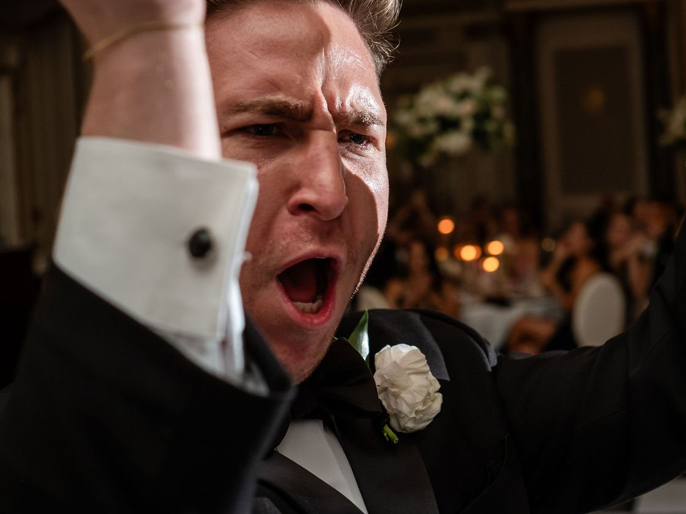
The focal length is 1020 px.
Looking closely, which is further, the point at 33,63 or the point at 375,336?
the point at 33,63

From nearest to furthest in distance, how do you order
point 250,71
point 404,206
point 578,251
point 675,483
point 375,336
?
point 250,71, point 375,336, point 675,483, point 578,251, point 404,206

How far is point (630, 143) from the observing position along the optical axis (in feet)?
38.3

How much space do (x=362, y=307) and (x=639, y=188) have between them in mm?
6916

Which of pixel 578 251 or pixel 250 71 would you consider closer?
pixel 250 71

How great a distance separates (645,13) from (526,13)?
53.6 inches

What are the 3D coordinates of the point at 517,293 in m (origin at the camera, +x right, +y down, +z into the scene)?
(1.11, 0.24, 6.46)

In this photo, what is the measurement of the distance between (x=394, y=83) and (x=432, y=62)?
0.57m

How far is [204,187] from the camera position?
0.57 m

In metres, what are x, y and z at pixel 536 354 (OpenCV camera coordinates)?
(0.22, 0.11, 1.17)

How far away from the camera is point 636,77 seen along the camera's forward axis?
38.1 ft

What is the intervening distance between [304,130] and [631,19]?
1154 centimetres

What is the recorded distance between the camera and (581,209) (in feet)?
38.8

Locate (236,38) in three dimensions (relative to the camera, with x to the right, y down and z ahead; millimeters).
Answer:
(-94, -193, 908)

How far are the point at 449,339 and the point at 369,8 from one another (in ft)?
1.33

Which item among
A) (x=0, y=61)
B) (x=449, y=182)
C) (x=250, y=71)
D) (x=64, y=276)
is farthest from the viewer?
(x=449, y=182)

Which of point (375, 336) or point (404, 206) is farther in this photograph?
point (404, 206)

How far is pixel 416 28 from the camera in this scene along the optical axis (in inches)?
521

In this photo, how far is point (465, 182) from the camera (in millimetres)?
12968

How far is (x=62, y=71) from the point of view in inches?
428

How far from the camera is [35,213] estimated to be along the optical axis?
10994 millimetres

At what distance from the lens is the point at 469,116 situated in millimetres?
6665

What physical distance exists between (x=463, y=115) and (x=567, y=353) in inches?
220
